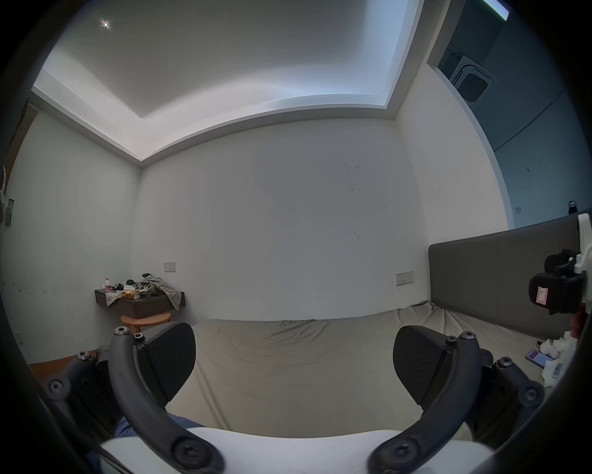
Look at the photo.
What is the distance between the camera and point (354, 112)? A rough figure will do. Answer: 1.4 m
What is the distance between the camera and point (147, 233)? A rough figure will do. Answer: 1.6 m
What is the distance between the camera and point (234, 143)? A rough figure will do. Answer: 1.6 m
What is the distance between the camera and point (199, 339)? A rough figure will do. Answer: 0.9 m
What is the distance between the camera and point (179, 225)? A rough figure will do. Answer: 1.5 m
